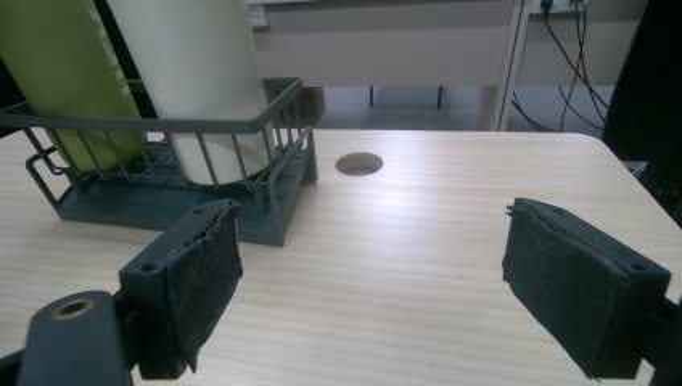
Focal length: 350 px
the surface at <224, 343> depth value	209 millimeters
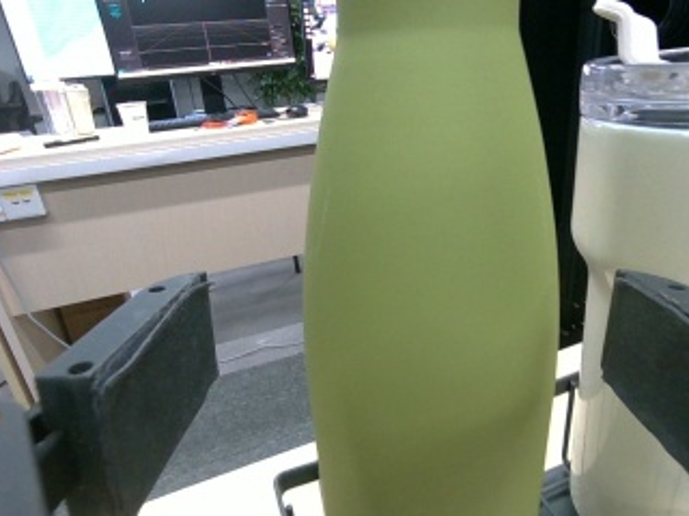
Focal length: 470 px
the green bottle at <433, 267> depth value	100 millimeters
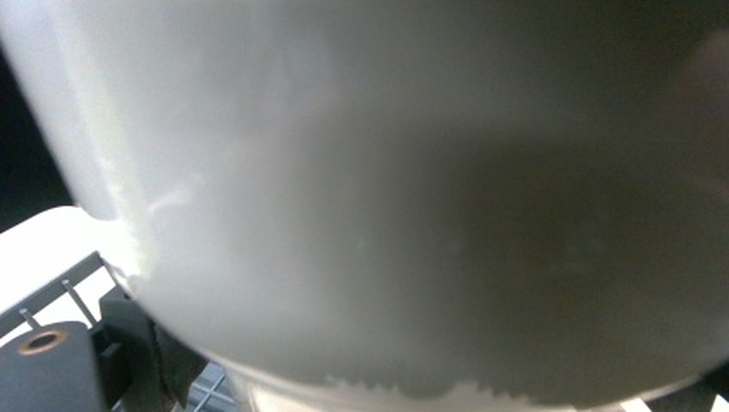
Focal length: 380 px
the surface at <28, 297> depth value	170 millimeters
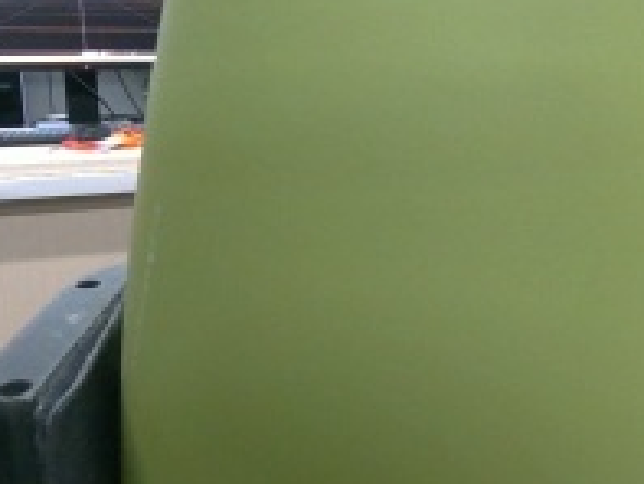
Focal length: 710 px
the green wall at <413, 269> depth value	64 millimeters
